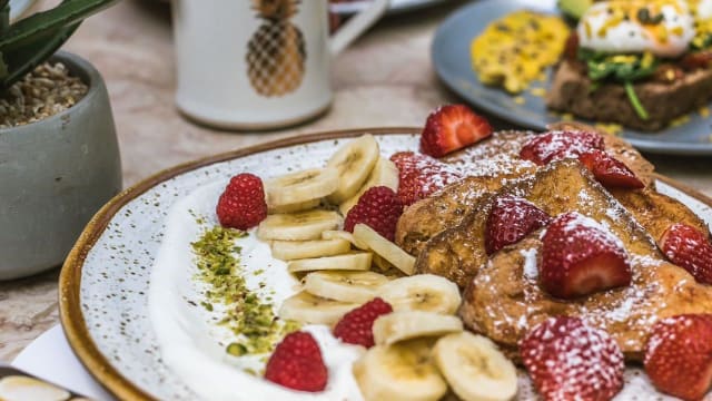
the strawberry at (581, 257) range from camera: 51.1 cm.
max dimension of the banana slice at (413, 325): 3.0 cm.
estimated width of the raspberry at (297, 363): 2.1 cm.
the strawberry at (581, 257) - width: 3.2 cm.
